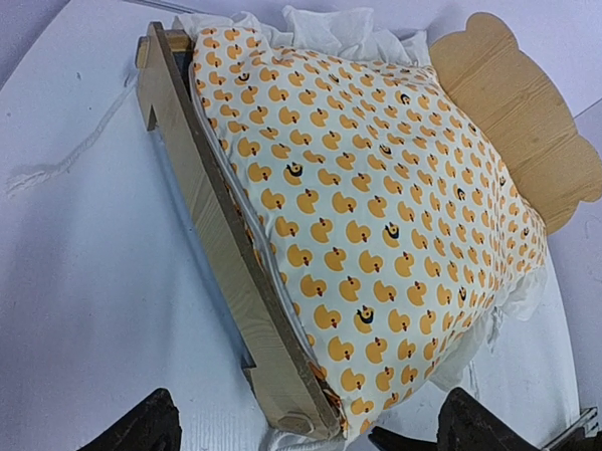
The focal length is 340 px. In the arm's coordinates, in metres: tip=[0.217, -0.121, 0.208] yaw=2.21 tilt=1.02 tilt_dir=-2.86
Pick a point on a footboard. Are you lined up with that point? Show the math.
Footboard: at (232, 261)
Where the gripper would land if lowered vertically: (187, 398)
Error right in the image ≈ 0.005 m
Error up in the image ≈ 0.092 m
Image right, in the arm's axes = (cos(yaw), sin(yaw)) = (cos(2.21), sin(2.21)) = (-0.597, 0.803)
Image up, in the arm's axes = (-sin(yaw), cos(yaw)) = (-0.803, -0.597)
Move = error right * image right + error up * image up = 0.005 * (-0.597, 0.803) + 0.092 * (-0.803, -0.597) = (-0.077, -0.051) m
New position = tip + move = (0.217, -0.121) + (-0.077, -0.051) = (0.140, -0.172) m
Length of the move = sqrt((-0.077)^2 + (-0.051)^2) = 0.092 m
Lined up (within 0.02 m)? 0.092 >= 0.02, so no
